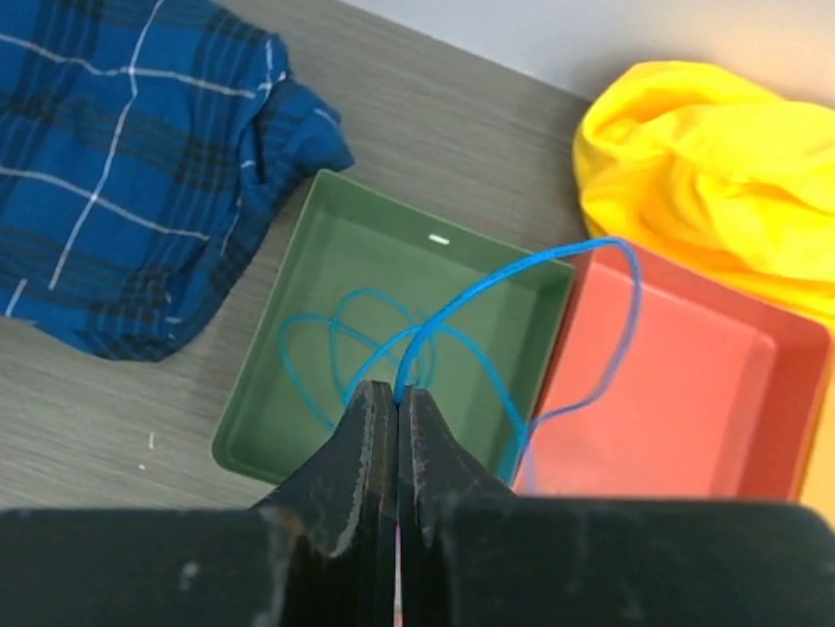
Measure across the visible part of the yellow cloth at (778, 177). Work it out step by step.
True span ≈ 13.0 cm
Opposite edges: (735, 286), (808, 103)
Span in the image = √((808 - 735)² + (286 - 103)²) = 197 px
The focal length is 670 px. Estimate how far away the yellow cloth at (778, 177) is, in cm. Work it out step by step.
Distance = focal length · true span / span in the image = 670 · 13.0 / 197 = 44.2 cm
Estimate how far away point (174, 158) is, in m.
0.46
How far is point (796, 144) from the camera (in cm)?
41.4
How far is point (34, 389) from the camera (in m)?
0.43
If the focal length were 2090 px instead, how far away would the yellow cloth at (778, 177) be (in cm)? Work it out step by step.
Distance = focal length · true span / span in the image = 2090 · 13.0 / 197 = 137.9 cm
